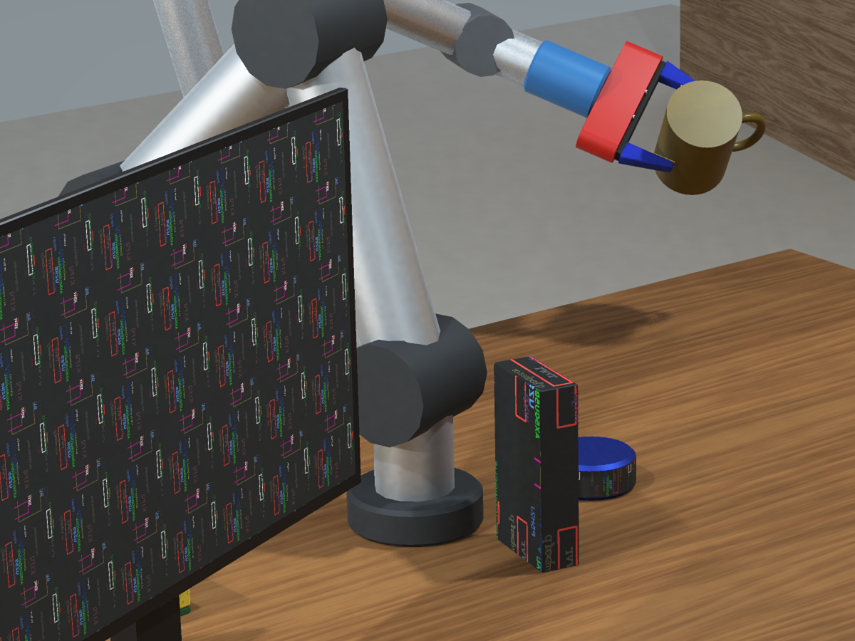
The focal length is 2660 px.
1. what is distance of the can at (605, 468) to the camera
2.48 m
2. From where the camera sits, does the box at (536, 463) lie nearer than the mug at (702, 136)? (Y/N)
Y
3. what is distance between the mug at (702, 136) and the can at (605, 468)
0.46 m
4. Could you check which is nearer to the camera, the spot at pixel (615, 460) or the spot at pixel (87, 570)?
the spot at pixel (87, 570)
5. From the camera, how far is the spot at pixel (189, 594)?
2.27 m
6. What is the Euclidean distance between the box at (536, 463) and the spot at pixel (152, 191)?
0.54 m
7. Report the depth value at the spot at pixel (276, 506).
2.11 m
